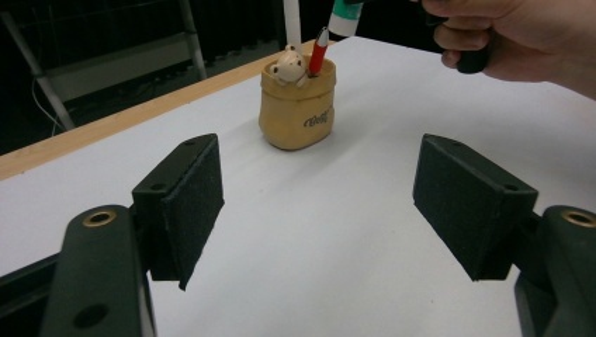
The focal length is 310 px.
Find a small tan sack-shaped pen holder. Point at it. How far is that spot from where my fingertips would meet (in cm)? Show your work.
Where the fingertips would meet: pixel (311, 155), depth ~ 10.8 cm
Small tan sack-shaped pen holder: pixel (297, 115), depth ~ 30.3 cm
Forward = object depth - fingertip depth = 30.3 - 10.8 = 19.5 cm
Right of the fingertips ~ -0.5 cm
Down from the fingertips ~ -4.8 cm
Total distance = sqrt(forward**2 + right**2 + down**2) = sqrt(19.5**2 + (-0.5)**2 + (-4.8)**2) = 20.1 cm
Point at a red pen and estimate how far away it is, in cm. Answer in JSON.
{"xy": [319, 48], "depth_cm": 25.3}
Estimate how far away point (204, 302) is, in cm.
20.1
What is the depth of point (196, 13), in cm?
215.6
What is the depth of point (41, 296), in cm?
6.2
